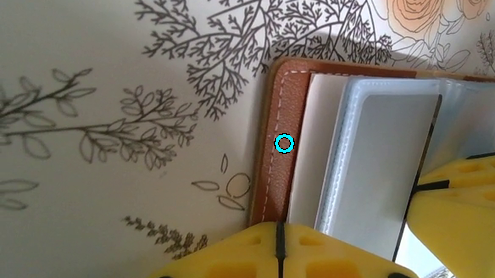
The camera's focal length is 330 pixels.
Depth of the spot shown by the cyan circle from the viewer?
Somewhere near 3.4 inches.

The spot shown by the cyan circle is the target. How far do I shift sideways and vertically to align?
Slide 0.0 inches to the right and 1.1 inches up.

